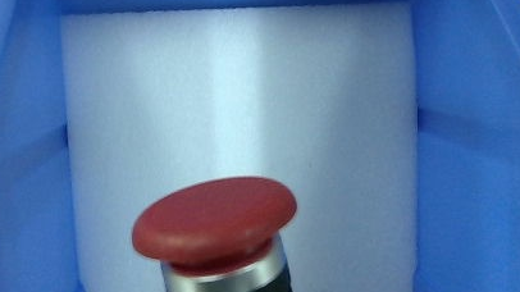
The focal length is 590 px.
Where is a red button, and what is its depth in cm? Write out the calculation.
Position in the image: (211, 227)
Endpoints: (133, 242), (295, 210)
Size in pixels = √((295 − 133)² + (242 − 210)²) = 165 px
True size ≈ 4.1 cm
Distance = focal length × true size / size in pixels = 590 × 4.1 / 165 = 14.7 cm
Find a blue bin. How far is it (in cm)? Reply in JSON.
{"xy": [500, 110], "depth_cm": 22.3}
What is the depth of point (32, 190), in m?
0.244
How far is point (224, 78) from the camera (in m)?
0.303
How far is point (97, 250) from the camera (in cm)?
31.2
